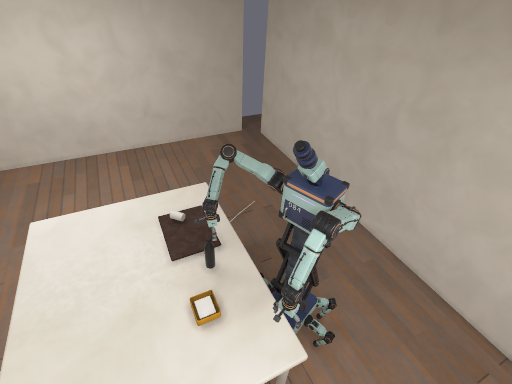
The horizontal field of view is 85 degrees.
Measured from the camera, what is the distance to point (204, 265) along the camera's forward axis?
6.142 feet

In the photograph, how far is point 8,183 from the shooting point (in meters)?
3.670

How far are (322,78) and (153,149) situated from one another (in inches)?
111.60

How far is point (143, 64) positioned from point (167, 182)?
1710 mm

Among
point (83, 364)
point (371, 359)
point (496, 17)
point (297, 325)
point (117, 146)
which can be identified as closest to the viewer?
point (297, 325)

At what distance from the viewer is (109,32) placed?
11.649 feet

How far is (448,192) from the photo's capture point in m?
2.320

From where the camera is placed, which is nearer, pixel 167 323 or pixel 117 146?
pixel 167 323

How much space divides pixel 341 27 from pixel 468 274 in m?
2.646

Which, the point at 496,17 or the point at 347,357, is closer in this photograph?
the point at 496,17

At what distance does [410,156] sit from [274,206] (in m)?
1.629

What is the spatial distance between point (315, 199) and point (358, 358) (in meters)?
1.557

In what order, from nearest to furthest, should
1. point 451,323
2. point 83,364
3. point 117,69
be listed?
point 83,364 < point 451,323 < point 117,69

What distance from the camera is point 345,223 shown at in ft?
3.838

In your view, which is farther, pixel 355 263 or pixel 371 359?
pixel 355 263

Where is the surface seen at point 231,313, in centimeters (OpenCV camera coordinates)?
(-14.2, 70.6, 161.4)

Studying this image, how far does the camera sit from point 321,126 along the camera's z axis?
11.801 feet

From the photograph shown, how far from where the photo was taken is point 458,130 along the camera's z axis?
2.137 metres

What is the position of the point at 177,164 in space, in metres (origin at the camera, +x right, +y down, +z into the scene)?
(-1.194, -0.418, 4.224)

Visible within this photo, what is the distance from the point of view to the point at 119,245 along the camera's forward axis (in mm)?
1974

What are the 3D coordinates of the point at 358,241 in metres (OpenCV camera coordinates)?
(1.157, 0.559, 3.133)

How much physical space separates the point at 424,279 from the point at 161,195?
264.3 cm

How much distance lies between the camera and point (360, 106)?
294.2 centimetres
